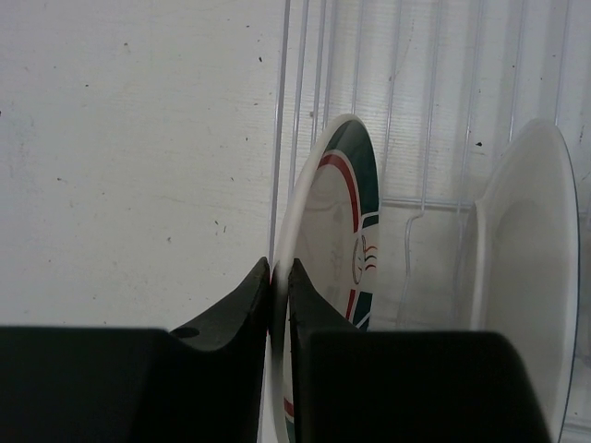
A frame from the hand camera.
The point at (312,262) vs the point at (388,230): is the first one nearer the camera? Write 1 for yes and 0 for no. 1
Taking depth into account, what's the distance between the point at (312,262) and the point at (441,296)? ~18.2cm
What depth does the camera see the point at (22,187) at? ~40.2cm
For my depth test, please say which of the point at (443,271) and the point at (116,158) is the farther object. the point at (116,158)
